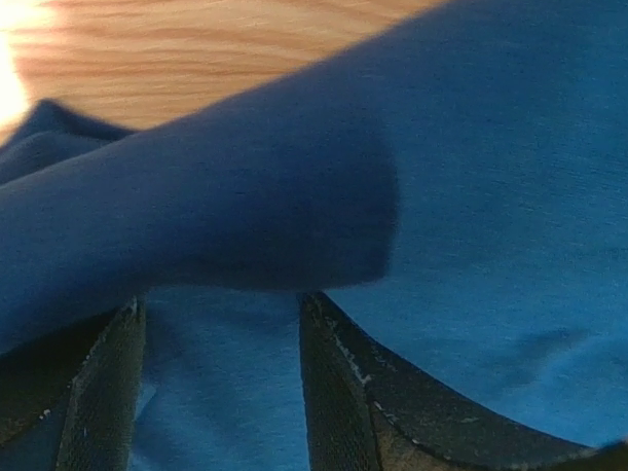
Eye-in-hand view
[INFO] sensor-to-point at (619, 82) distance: 13.9 cm
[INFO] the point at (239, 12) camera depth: 14.3 cm
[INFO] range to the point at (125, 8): 13.7 cm
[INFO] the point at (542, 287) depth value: 16.1 cm
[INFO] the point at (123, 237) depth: 11.5 cm
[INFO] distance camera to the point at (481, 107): 13.5 cm
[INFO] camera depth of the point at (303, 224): 13.2 cm
